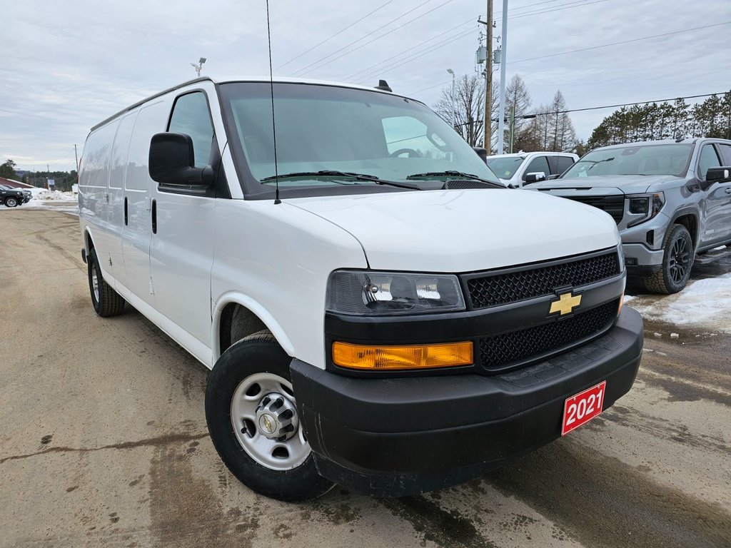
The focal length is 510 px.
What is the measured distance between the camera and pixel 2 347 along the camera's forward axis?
4746mm

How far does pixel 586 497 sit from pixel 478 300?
128 cm

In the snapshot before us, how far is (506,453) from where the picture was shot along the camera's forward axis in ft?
6.23

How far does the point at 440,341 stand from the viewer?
1812mm

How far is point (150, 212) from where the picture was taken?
135 inches

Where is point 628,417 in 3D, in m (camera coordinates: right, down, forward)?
(1.67, 0.91, 3.25)

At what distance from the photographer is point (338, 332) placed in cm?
181

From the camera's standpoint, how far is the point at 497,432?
72.0 inches

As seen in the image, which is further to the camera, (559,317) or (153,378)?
(153,378)

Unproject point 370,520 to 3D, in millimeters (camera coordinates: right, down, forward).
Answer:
(21, 1107, 2293)

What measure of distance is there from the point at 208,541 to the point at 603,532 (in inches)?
66.4

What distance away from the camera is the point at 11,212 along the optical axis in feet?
85.7

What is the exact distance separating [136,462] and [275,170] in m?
1.77

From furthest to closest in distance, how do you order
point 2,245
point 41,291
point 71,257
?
point 2,245 → point 71,257 → point 41,291

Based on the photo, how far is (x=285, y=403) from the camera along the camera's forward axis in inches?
89.0

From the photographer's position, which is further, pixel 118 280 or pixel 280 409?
pixel 118 280

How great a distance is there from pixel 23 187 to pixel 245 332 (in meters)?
54.4

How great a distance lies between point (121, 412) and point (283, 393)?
1.77 m

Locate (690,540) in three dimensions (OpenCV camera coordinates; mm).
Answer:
(1359, 1114, 2135)

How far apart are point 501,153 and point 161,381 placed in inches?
853

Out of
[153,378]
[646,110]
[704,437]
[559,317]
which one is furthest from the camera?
[646,110]

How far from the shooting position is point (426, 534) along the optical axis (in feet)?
7.18

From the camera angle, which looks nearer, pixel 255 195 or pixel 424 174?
pixel 255 195
